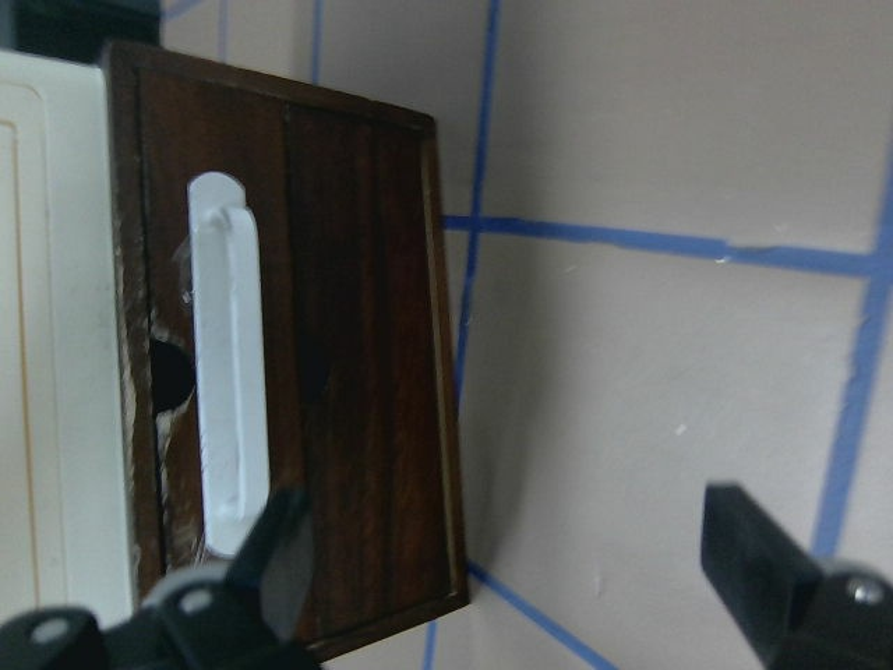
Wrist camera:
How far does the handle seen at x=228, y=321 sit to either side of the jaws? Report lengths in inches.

Looks like 5.3 in to the left.

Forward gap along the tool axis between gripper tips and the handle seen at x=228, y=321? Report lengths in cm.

The handle seen at x=228, y=321: 18.2 cm.

